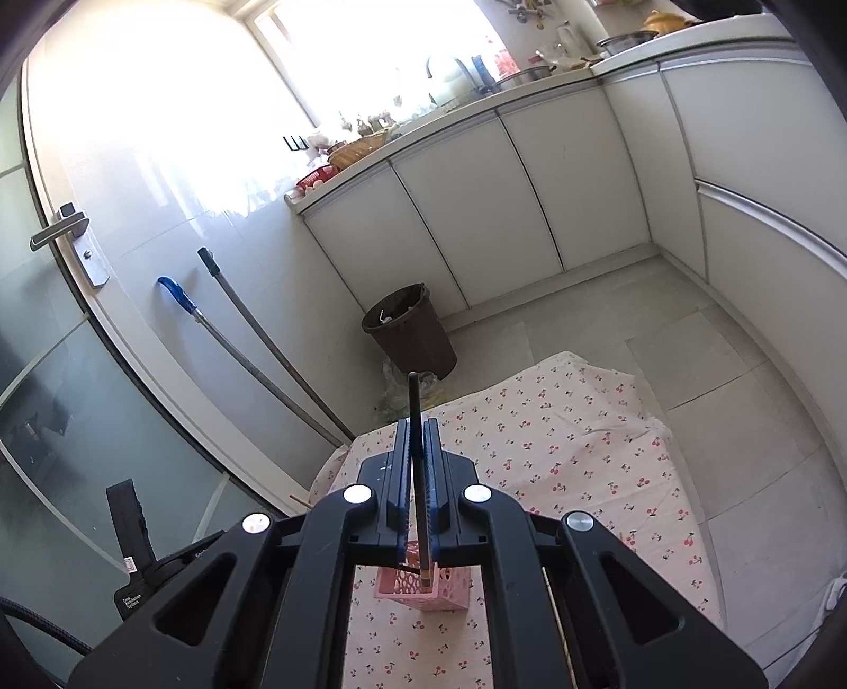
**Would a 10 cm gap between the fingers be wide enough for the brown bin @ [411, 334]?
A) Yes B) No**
B) No

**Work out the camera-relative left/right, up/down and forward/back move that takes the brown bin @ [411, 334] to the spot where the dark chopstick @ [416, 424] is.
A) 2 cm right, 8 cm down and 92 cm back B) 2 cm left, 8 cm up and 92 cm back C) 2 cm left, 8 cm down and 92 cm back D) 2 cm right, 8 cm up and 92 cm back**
A) 2 cm right, 8 cm down and 92 cm back

